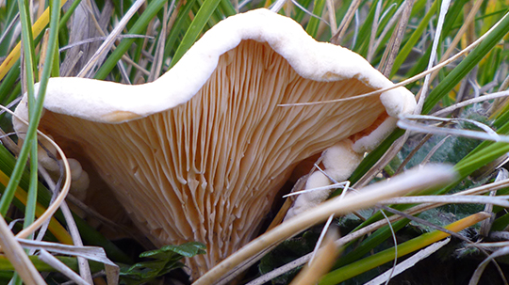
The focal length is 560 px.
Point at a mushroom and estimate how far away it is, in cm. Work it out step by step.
Pixel: (221, 131)
Opposite edges: (20, 131), (404, 88)
Apparent size = √((404 − 20)² + (131 − 88)²) = 386 px
Physical size ≈ 6.8 cm
Distance = focal length × physical size ÷ apparent size = 560 × 6.8 ÷ 386 = 9.9 cm
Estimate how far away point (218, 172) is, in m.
0.104
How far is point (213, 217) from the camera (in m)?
0.109
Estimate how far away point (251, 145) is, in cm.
10.4
